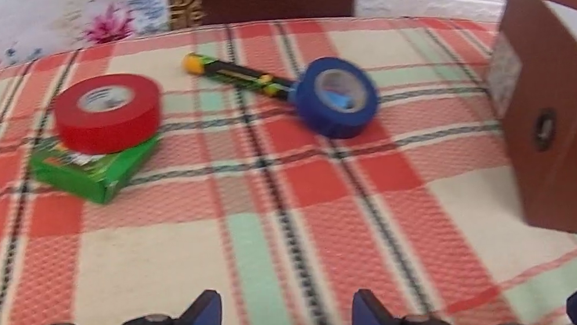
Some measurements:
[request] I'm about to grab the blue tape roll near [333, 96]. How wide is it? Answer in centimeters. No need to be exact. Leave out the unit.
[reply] 5
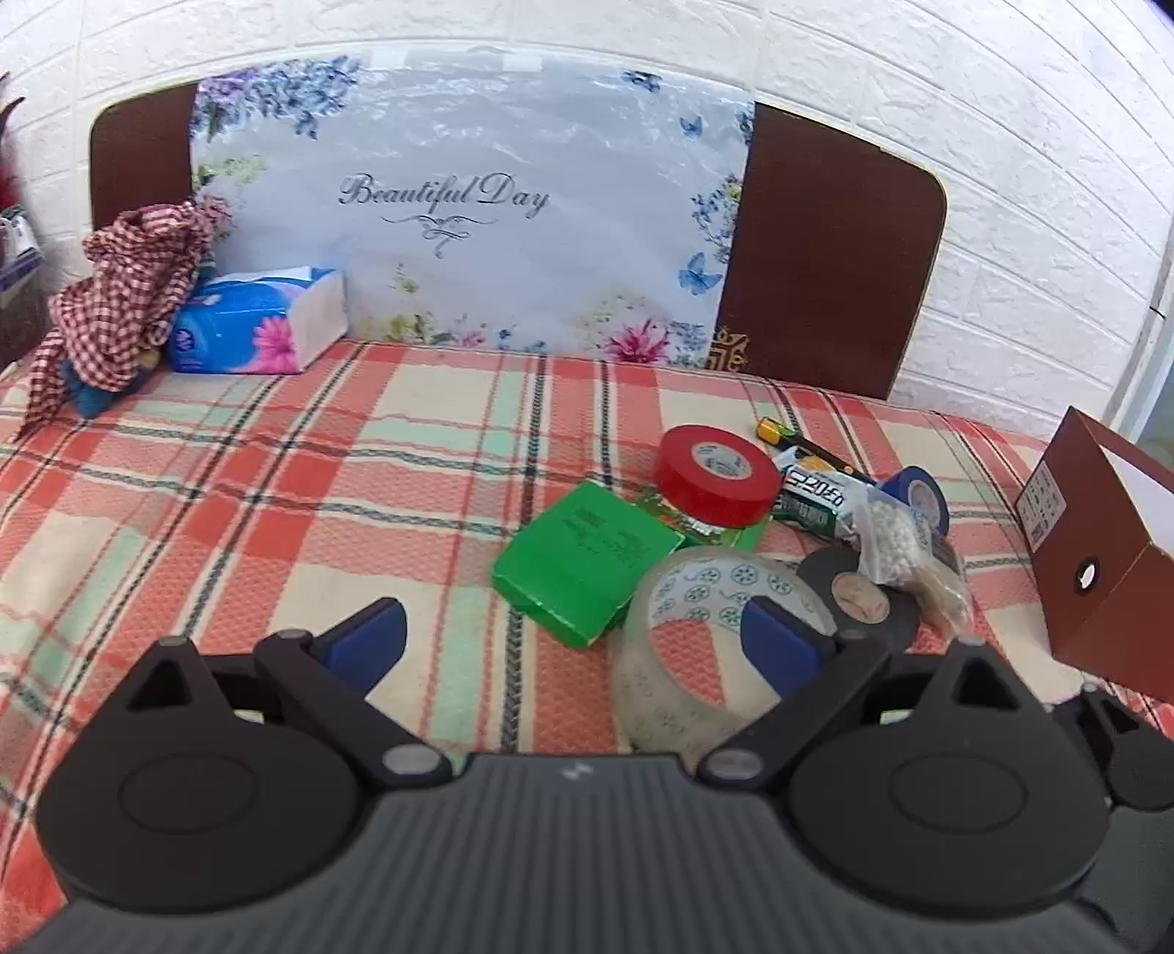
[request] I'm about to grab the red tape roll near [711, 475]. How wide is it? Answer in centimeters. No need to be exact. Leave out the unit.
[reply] 7
